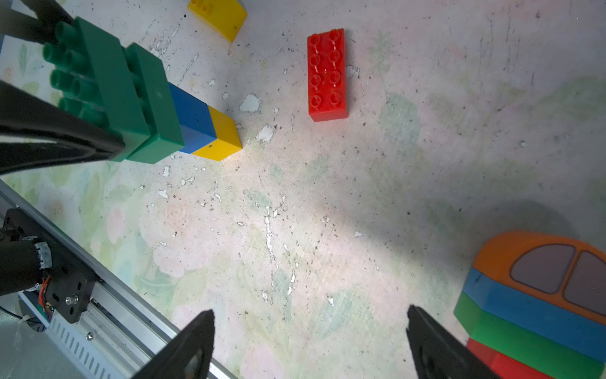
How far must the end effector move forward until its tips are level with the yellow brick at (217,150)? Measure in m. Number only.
0.14

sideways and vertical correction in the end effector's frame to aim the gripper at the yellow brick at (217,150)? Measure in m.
left by 0.09, then up by 0.03

